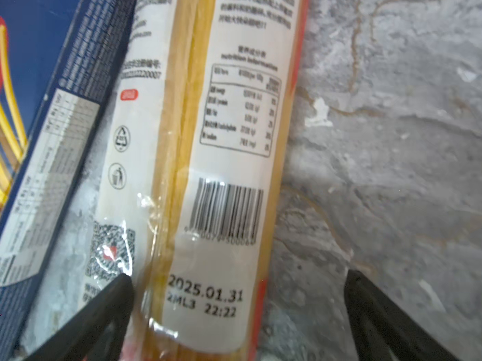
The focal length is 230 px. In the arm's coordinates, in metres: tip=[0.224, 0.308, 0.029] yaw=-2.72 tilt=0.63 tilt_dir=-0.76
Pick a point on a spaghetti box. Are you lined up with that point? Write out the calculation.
Spaghetti box: pixel (41, 57)
Spot straight below the gripper: (233, 285)
Error right in the image ≈ -0.084 m
Error up in the image ≈ 0.093 m
Image right, in the arm's axes = (cos(yaw), sin(yaw)) = (cos(-2.72), sin(-2.72)) = (-0.912, -0.409)
Image up, in the arm's axes = (-sin(yaw), cos(yaw)) = (0.409, -0.912)
Move = error right × image right + error up × image up = -0.084 × (-0.912, -0.409) + 0.093 × (0.409, -0.912) = (0.115, -0.050) m
Goal = tip + move = (0.224, 0.308) + (0.115, -0.050) = (0.339, 0.258) m
Length of the move = √(0.115² + (-0.050)²) = 0.125 m
Lined up (within 0.02 m)? 0.125 ≥ 0.02, so no
